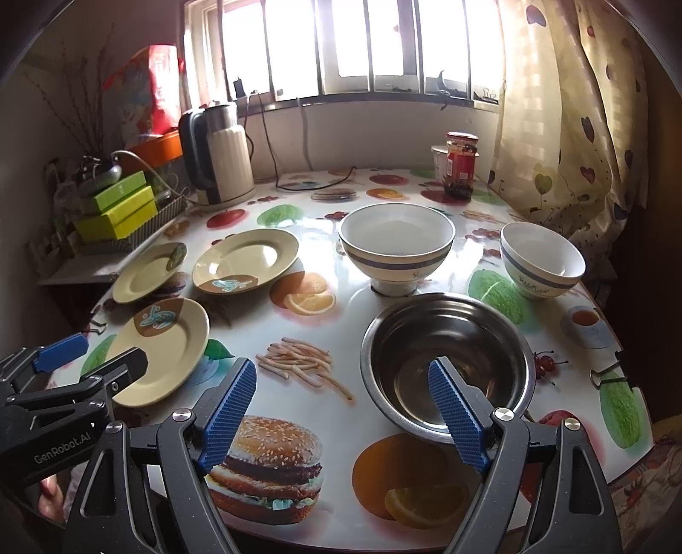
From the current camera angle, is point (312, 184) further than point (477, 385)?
Yes

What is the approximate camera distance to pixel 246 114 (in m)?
0.607

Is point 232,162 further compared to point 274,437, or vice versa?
point 232,162

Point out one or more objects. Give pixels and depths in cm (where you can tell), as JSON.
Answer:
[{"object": "plain white wall", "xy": [362, 137], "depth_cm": 63.9}, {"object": "cream heart-patterned curtain", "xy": [567, 119]}, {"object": "barred window", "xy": [362, 47]}]

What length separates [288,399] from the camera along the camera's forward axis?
0.620 feet

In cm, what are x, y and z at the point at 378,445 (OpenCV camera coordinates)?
(2.6, 10.7, 15.6)

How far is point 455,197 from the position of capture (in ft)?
1.595

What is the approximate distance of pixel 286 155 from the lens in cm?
68.9

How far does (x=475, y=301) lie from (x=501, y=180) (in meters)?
0.546

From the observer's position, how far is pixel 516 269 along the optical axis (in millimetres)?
221

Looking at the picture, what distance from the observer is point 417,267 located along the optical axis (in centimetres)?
20.7

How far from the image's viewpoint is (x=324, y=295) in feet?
0.922

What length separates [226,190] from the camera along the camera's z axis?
0.507 meters

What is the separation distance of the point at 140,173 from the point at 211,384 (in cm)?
58.8

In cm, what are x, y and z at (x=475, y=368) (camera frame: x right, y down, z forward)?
(11.1, 6.5, 18.8)

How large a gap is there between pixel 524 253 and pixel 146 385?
0.437 metres

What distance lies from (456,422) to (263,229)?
0.361m
